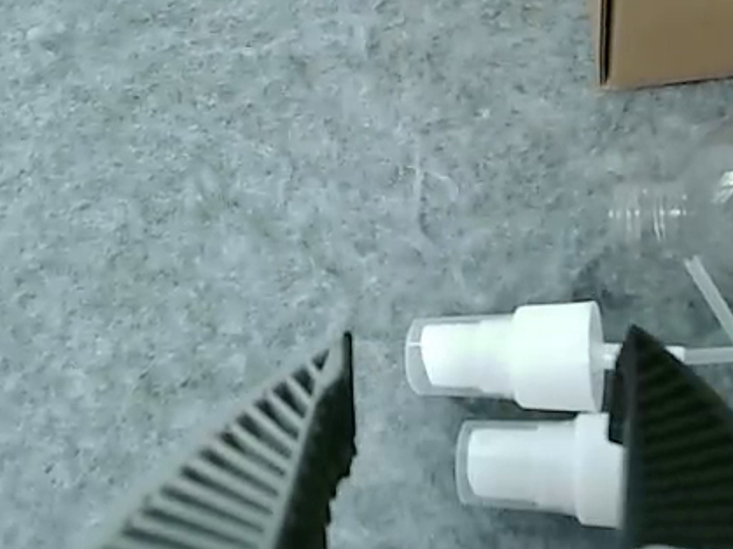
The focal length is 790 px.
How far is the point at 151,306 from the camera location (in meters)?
0.22

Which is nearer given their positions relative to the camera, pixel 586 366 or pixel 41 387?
pixel 586 366

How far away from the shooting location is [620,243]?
0.18 metres

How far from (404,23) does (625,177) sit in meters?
0.08

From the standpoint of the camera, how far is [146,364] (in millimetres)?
213

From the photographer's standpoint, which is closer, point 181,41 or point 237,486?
point 237,486

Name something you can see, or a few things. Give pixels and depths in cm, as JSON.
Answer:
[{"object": "grey carpet", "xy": [146, 65], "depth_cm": 25.0}]

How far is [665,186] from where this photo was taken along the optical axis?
0.18 meters

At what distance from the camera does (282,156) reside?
223 millimetres

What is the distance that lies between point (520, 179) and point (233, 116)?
8.8 centimetres

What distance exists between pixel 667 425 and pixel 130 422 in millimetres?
145

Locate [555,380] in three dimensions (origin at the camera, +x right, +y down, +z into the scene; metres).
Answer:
(0.037, 0.021, 0.155)

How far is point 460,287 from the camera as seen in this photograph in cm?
19.3

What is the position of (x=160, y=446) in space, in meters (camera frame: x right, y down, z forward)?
(-0.050, 0.042, 0.204)

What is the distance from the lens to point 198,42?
0.25 m

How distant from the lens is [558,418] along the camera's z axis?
0.17m

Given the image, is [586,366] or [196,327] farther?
[196,327]

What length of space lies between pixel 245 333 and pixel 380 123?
67mm
